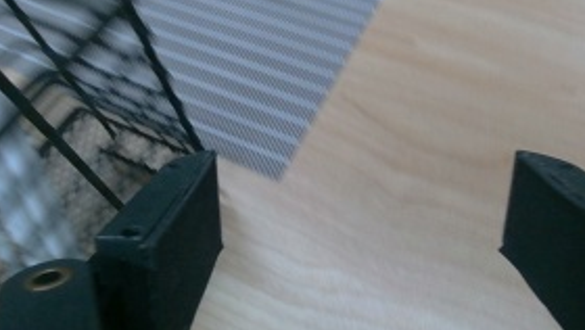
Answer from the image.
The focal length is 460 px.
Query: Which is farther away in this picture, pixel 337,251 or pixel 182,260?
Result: That would be pixel 337,251.
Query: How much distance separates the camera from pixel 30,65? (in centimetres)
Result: Around 28.7 cm.
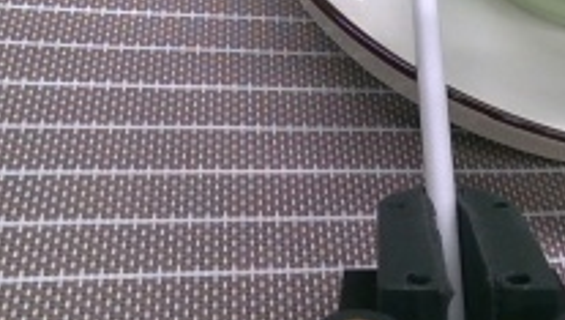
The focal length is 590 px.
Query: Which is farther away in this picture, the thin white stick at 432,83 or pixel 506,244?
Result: That would be the thin white stick at 432,83.
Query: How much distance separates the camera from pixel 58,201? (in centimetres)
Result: Around 13.8 cm.
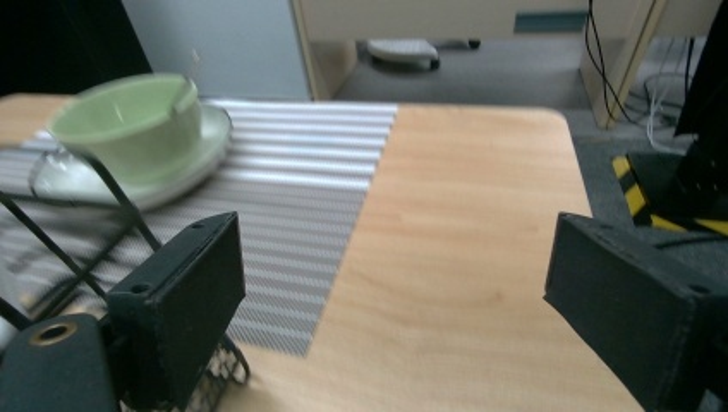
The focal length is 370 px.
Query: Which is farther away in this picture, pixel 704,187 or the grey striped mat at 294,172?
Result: That would be pixel 704,187.
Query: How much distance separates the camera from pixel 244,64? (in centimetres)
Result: Around 161.4 cm.
